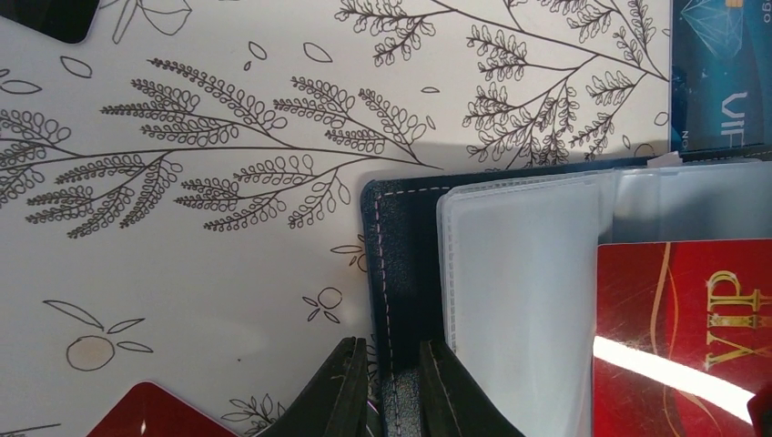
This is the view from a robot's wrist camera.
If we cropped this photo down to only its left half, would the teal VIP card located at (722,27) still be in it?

No.

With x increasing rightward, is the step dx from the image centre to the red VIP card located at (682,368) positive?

Yes.

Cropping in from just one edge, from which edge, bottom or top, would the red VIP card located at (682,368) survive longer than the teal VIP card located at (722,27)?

Top.

